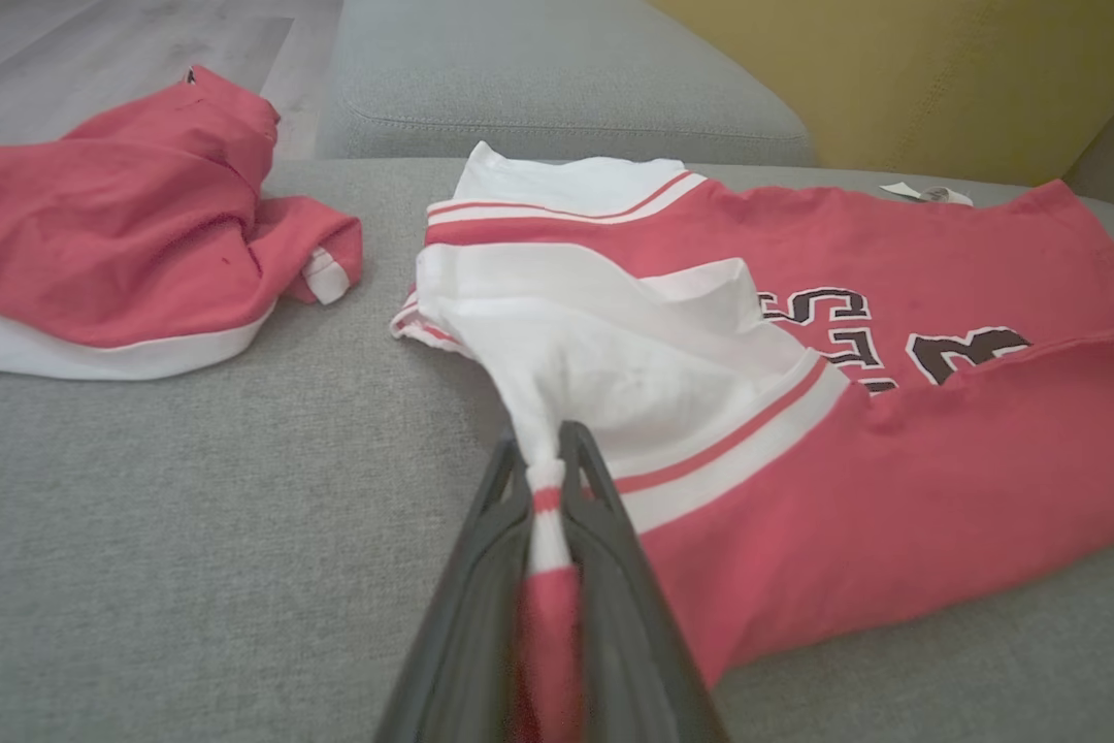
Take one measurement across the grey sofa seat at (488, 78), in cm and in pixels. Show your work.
True size ≈ 52.5 cm
Edge pixels: (327, 76), (760, 83)
Apparent size = √((760 - 327)² + (83 - 76)²) = 433 px
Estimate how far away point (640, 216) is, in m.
0.265
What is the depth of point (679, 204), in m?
0.273
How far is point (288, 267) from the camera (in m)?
0.189
